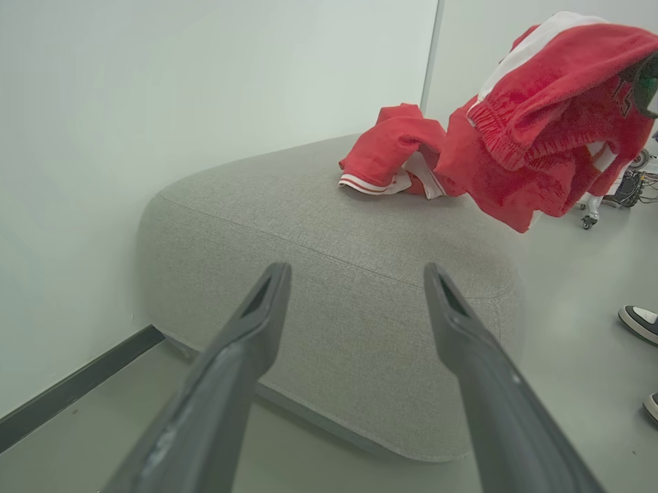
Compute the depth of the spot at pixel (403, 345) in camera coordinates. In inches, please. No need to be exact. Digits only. 14
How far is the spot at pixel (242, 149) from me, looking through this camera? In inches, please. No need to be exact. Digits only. 29
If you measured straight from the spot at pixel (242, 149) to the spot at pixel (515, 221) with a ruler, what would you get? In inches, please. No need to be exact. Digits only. 23
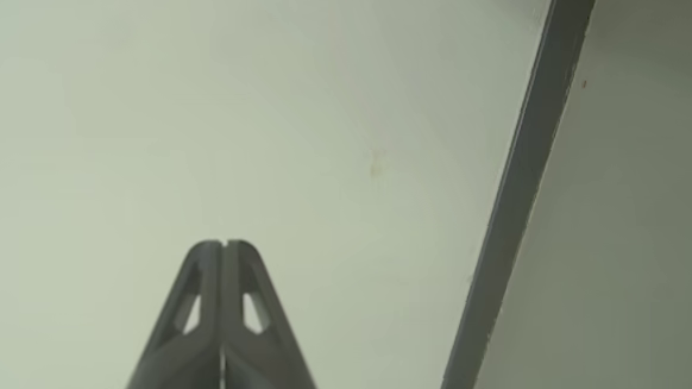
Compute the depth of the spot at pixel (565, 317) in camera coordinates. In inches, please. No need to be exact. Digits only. 28
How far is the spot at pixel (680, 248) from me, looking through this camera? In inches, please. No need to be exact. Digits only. 23
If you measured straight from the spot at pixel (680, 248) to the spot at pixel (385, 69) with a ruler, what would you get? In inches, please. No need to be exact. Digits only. 13
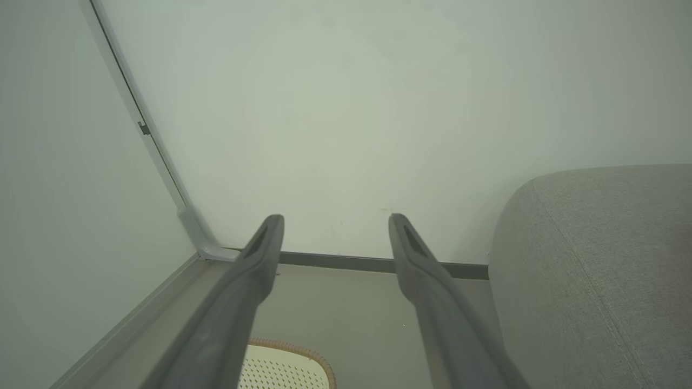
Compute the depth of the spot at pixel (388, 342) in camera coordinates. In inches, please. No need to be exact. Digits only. 23
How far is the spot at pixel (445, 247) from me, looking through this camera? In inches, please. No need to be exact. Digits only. 26
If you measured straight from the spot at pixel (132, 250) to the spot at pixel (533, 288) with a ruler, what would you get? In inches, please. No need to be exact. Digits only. 36
